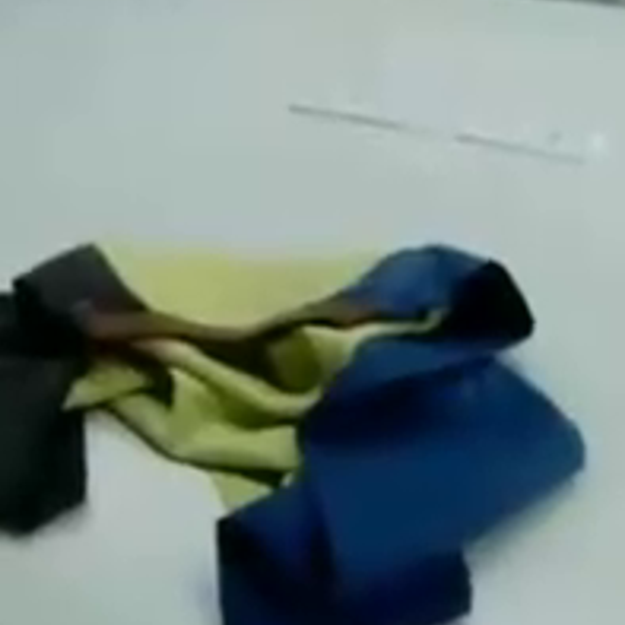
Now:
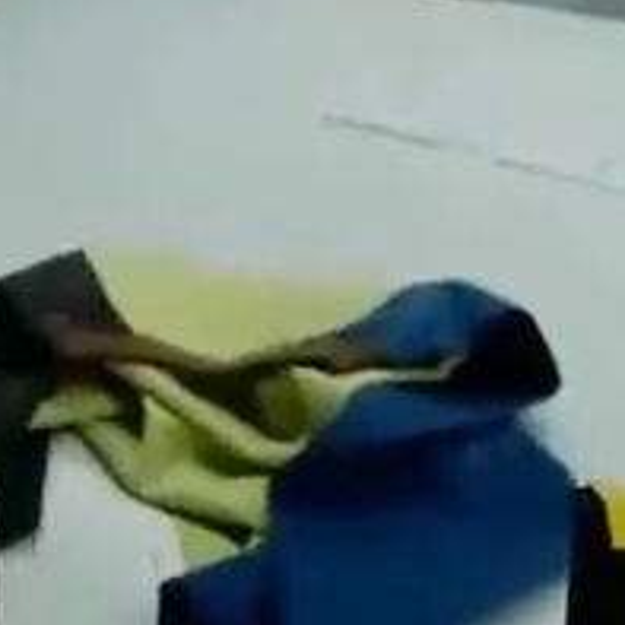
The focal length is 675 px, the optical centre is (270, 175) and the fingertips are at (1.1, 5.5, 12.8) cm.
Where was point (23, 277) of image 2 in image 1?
[43, 272]
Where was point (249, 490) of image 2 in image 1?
[277, 438]
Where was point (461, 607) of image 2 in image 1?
[473, 516]
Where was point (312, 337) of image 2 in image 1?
[314, 302]
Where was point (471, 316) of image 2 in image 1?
[452, 274]
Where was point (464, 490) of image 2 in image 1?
[461, 418]
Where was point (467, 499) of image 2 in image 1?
[465, 426]
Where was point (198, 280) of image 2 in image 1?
[209, 260]
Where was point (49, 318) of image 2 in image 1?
[75, 305]
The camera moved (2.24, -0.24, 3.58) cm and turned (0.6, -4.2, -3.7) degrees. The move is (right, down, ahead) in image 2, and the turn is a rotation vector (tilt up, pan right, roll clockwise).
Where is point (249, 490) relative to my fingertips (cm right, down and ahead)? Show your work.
Match in image 1: (277, 438)
Lens distortion: large, but it has little effect on this depth
With the camera's turn undone = (277, 438) rotated by (-0.6, 4.2, 3.7) degrees = (309, 448)
Shift in x = 309 - 249 = 60 px
Pixels from centre = 309 - 270 = 39 px
Depth = (focal length * move right - pixels from centre * move ahead) / shift = (675 * 2.24 - 39 * 3.58) / 60 = (1512 - 139.62) / 60 = 1372.38 / 60 = 22.9 cm
Right of the camera: about -0.8 cm
Down from the camera: about 11.6 cm
From the fingertips = (right, down, depth) - fingertips = (-0.8, 11.6, 22.9) - (1.1, 5.5, 12.8) = (-1.9, 6.1, 10.1) cm
Is that point where the fingertips would close? no
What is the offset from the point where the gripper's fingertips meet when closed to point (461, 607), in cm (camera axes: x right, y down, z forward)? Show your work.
Match in image 1: (473, 516)
Lens distortion: too large to triangulate
Depth by eye: about 16.9 cm
Right of the camera: about 5.8 cm
Down from the camera: about 13.2 cm
From the fingertips = (right, down, depth) - fingertips = (5.8, 13.2, 16.9) - (1.1, 5.5, 12.8) = (4.7, 7.7, 4.1) cm
Is that point where the fingertips would close? no
